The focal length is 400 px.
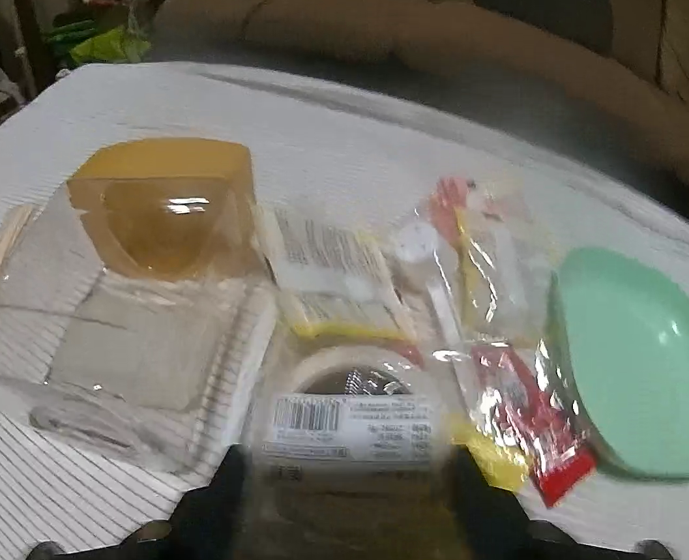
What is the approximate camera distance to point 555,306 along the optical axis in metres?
0.175

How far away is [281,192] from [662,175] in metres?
0.811

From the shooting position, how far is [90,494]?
0.385ft

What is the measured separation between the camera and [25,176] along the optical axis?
0.831 feet

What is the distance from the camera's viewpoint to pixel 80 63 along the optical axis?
97.0cm

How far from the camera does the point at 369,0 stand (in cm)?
78.5

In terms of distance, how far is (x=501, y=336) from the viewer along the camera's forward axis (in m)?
0.171

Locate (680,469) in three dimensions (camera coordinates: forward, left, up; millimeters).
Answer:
(123, -159, -80)

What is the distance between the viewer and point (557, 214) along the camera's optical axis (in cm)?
23.9

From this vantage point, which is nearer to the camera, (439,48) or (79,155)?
(79,155)

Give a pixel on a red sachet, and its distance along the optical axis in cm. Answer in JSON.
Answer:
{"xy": [540, 428], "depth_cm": 14.5}

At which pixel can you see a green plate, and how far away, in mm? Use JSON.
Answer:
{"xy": [644, 363], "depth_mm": 171}

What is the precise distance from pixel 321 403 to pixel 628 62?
4.270 ft

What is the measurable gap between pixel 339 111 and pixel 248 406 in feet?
0.800

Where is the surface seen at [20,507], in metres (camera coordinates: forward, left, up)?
(0.107, 0.138, -0.087)

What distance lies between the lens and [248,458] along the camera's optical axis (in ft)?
0.352

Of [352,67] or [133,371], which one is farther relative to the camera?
[352,67]

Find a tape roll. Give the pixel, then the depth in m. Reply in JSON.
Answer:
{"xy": [352, 390], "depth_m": 0.124}

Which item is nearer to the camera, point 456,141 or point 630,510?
point 630,510

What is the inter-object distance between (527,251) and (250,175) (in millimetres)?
143
